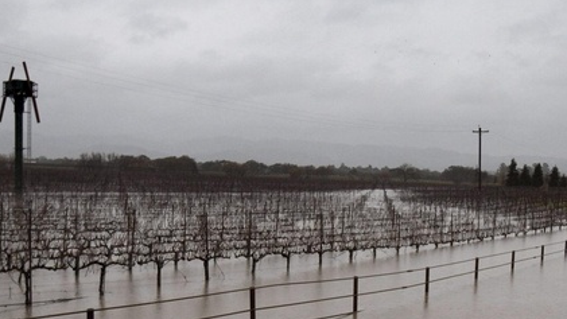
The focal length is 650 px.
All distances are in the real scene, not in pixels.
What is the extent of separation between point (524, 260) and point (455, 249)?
5.26 meters

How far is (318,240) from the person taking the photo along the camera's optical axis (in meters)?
27.7

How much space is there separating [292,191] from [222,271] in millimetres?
41719

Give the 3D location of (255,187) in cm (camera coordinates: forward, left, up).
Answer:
(6907, 295, -301)

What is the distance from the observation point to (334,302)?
14.7 m

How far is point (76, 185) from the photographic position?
5960 centimetres

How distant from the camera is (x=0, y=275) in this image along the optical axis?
61.6 feet

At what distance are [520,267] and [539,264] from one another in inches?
50.8

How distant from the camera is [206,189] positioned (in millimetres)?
60942

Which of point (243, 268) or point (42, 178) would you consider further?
point (42, 178)

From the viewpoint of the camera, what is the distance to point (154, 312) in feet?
45.5

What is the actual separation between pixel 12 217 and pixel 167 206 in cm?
1151

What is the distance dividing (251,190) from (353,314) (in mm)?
45847

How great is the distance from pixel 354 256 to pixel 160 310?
11.9 metres

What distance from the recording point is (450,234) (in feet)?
99.5

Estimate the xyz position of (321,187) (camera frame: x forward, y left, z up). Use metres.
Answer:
(71.89, -4.20, -3.15)

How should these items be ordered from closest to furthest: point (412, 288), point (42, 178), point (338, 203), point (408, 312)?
point (408, 312), point (412, 288), point (338, 203), point (42, 178)

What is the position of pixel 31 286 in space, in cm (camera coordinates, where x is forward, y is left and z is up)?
(1672, 629, -318)

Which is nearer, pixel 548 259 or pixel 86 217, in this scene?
pixel 548 259

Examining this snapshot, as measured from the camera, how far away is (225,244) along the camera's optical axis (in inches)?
1016

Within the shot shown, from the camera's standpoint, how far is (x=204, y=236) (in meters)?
23.2

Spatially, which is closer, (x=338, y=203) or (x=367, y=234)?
(x=367, y=234)

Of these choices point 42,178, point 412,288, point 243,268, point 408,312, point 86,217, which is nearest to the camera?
point 408,312
